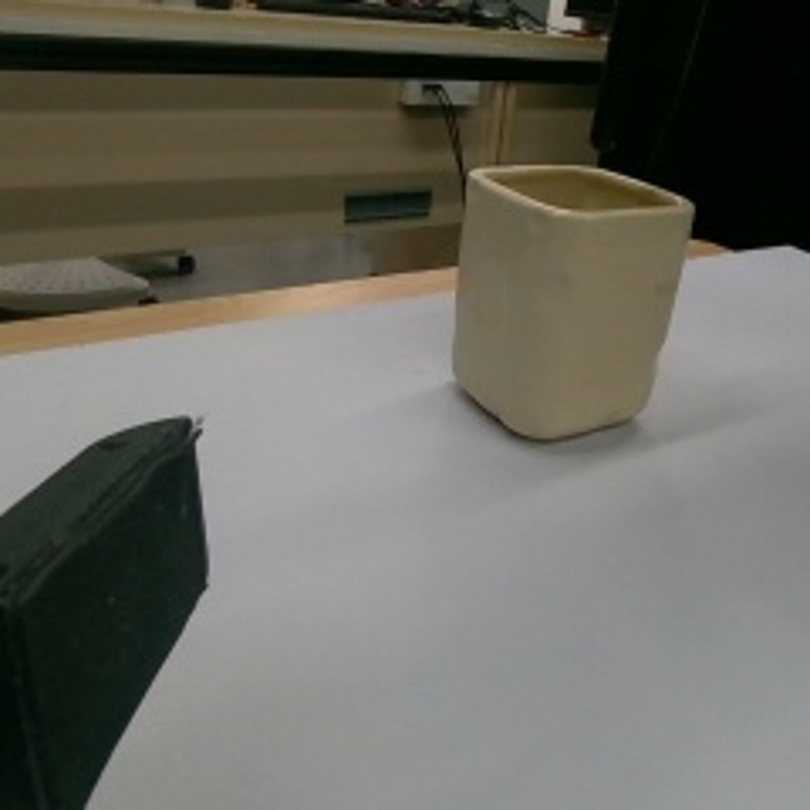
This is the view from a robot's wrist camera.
Can you estimate how wide the cup actually is?
approx. 9.5 cm
Camera distance of the cup?
approx. 28.2 cm
